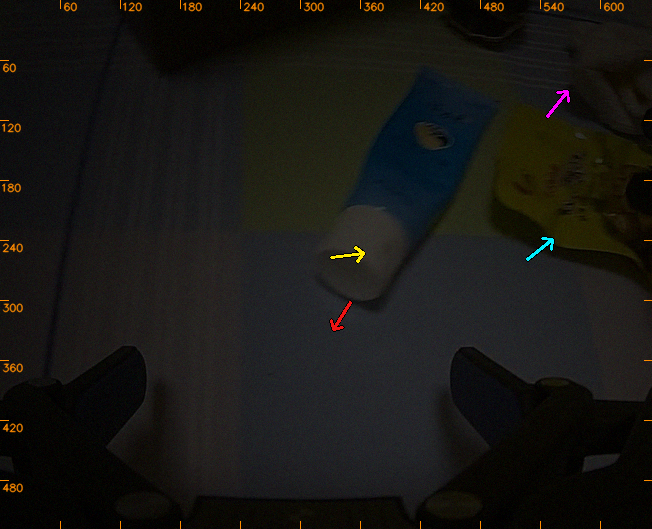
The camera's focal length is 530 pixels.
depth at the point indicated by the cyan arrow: 21.6 cm
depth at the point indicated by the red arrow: 19.7 cm
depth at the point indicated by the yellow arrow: 18.3 cm
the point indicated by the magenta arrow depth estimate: 27.6 cm
